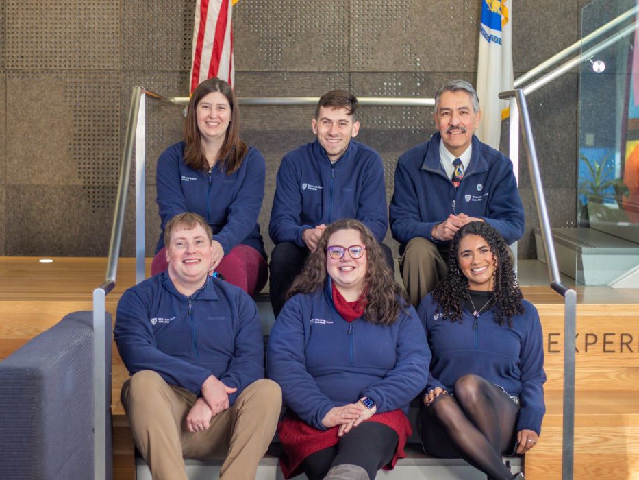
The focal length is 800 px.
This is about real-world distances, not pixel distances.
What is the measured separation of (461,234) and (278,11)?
243 centimetres

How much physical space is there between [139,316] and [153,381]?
251 millimetres

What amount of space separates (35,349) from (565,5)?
3.77 meters

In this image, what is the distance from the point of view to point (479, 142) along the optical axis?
3.31 metres

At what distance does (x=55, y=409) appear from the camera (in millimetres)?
2243

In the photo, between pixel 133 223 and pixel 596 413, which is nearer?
pixel 596 413

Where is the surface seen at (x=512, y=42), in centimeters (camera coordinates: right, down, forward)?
(116, -118, 479)

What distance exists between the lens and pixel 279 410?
2.49m

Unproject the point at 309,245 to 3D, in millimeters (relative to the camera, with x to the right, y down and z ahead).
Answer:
(-39, 22, 3044)

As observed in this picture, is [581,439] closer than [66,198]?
Yes

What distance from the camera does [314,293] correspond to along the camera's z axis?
2670 millimetres

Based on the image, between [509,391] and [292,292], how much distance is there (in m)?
0.79

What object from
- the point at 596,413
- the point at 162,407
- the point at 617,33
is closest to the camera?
the point at 162,407

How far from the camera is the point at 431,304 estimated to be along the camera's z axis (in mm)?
2779

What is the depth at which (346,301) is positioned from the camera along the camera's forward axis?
8.69 ft

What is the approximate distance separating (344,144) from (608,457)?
1.53m

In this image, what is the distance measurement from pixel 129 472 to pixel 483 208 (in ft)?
5.47

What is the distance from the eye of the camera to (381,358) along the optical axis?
2.59 meters

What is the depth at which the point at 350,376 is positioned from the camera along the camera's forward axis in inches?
102

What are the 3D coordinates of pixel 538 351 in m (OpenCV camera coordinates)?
(0.73, 0.37, 2.68)

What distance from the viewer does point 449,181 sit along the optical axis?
3.21m

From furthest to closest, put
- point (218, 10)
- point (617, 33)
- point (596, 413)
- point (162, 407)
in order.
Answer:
point (218, 10), point (617, 33), point (596, 413), point (162, 407)

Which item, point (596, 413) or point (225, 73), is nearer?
point (596, 413)
